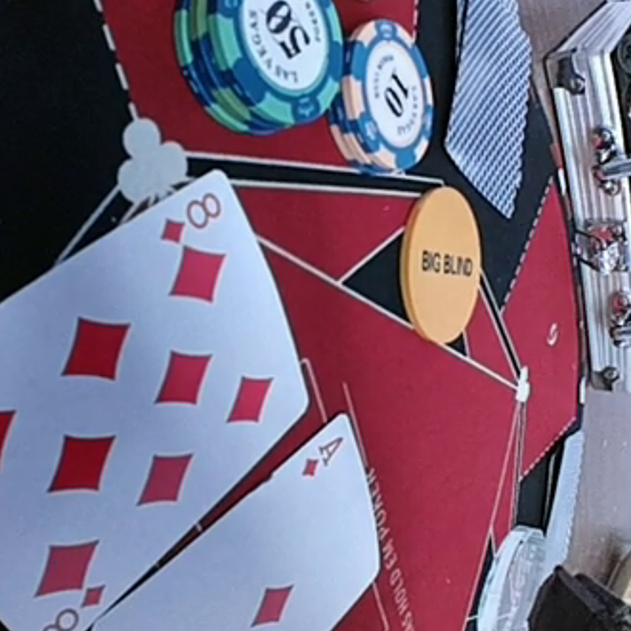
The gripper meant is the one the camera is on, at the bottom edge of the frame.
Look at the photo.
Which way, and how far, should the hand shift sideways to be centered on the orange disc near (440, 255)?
5.2 centimetres to the right, more or less.

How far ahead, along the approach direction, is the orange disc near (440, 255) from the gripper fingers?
It's 11.7 centimetres.

